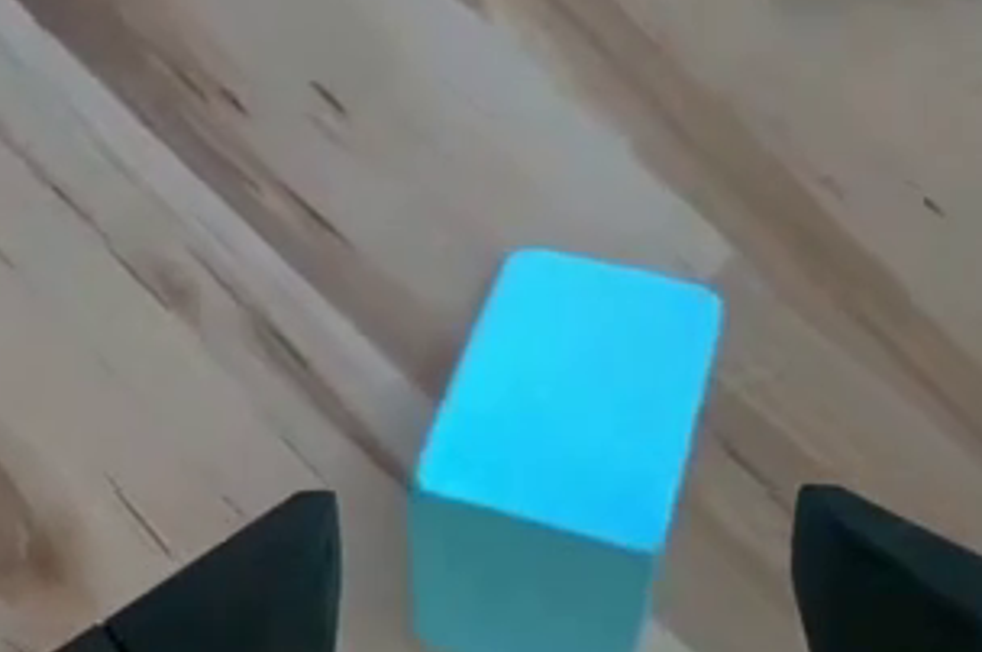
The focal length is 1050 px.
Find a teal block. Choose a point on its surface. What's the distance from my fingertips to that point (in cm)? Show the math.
Where the fingertips would meet: at (581, 528), depth ≈ 10.9 cm
Teal block: at (563, 459), depth ≈ 12.3 cm
Forward = object depth − fingertip depth = 12.3 − 10.9 = 1.4 cm
Right of the fingertips ≈ -0.1 cm
Down from the fingertips ≈ -0.6 cm
Straight-line distance = √(forward² + right² + down²) = √(1.4² + (-0.1)² + (-0.6)²) = 1.5 cm
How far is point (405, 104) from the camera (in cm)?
15.0
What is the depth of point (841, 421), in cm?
13.9
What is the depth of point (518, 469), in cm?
12.3
